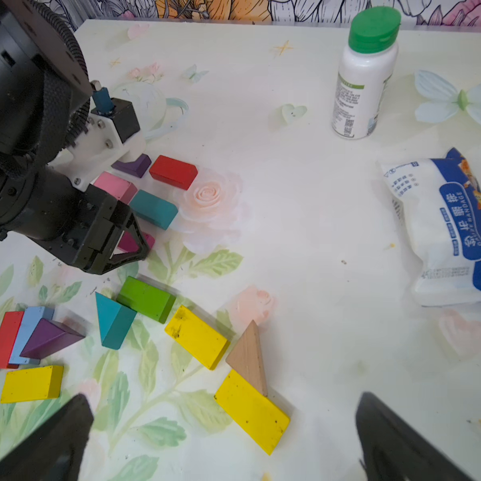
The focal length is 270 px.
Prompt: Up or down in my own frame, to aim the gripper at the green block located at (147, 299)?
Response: down

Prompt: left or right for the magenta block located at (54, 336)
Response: left

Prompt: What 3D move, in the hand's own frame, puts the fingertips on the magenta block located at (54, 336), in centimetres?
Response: 17.7 left, then 11.2 down, then 15.1 forward

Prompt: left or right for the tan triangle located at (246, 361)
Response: right

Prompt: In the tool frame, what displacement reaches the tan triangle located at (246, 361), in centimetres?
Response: 1.9 right, then 8.9 down, then 10.0 forward

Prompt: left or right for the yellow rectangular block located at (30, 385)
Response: left

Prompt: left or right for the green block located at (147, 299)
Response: left

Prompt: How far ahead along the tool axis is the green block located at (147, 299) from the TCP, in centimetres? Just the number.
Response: 17.0

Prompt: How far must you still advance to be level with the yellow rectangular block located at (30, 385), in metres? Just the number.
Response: 0.128

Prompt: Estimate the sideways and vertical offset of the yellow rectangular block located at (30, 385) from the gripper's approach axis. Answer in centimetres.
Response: 20.1 left, then 15.3 down

